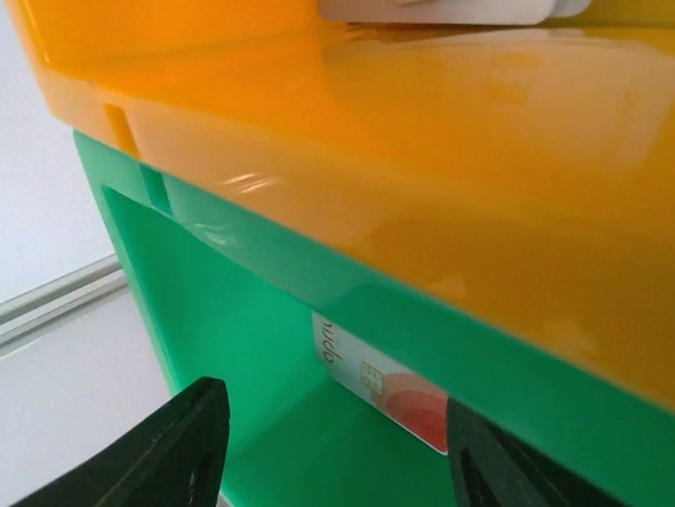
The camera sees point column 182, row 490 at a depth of 7.6 centimetres.
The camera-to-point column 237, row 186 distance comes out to 4.4 centimetres.
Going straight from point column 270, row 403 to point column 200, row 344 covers 4.3 centimetres.
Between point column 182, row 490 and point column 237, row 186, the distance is 6.2 centimetres.
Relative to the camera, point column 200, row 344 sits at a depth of 11.3 centimetres.
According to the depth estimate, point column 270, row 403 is 14.3 centimetres from the camera.
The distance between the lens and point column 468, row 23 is 7.2 centimetres.
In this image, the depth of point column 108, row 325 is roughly 39.2 centimetres.
